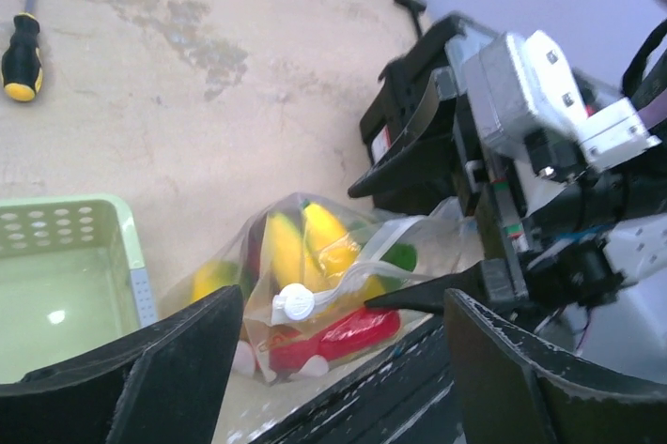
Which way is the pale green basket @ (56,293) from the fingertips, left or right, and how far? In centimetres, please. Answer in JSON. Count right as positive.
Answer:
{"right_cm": -24.7}
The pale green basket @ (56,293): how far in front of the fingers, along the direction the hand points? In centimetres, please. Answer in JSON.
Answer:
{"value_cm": 10.1}
